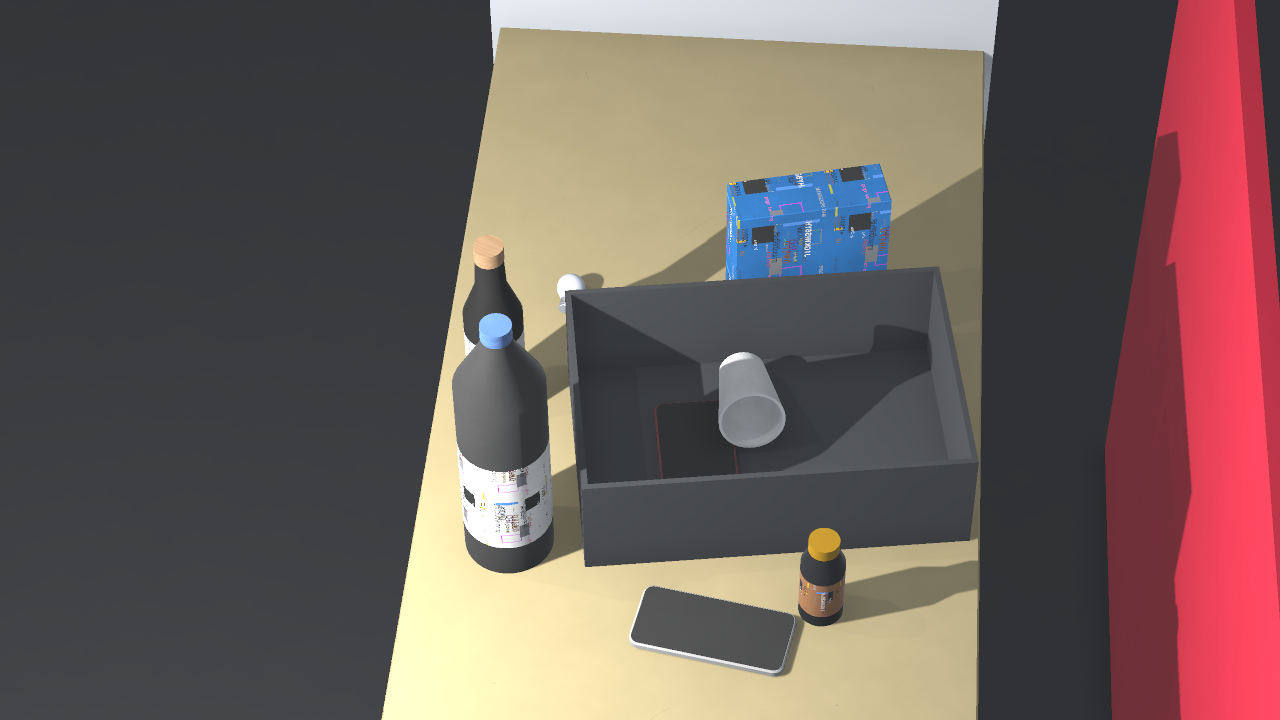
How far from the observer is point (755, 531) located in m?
2.897

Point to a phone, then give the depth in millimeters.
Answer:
(713,630), 2854 millimeters

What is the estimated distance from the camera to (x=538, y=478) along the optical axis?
2829 millimetres

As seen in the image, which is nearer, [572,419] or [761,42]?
[572,419]

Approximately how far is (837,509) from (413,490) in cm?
113.0

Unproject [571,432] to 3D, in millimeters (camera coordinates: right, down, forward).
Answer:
(-70, 74, 3033)

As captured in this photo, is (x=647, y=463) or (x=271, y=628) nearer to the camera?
(x=647, y=463)

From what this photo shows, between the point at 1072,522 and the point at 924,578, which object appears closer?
the point at 924,578

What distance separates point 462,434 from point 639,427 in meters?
0.298

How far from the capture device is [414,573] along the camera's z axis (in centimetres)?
291.4

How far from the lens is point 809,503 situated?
9.420ft

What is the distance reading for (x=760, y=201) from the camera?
296.5 centimetres

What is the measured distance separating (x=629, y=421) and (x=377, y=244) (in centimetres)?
123.7

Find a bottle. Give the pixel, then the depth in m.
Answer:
(503, 451), 2.775 m

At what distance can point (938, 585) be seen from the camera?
2.898 metres

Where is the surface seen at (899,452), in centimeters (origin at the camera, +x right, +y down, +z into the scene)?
(26.2, 9.3, 300.7)

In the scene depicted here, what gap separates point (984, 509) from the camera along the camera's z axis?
3870 millimetres

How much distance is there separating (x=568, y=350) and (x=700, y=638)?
0.345m

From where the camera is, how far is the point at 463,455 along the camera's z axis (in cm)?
280.9
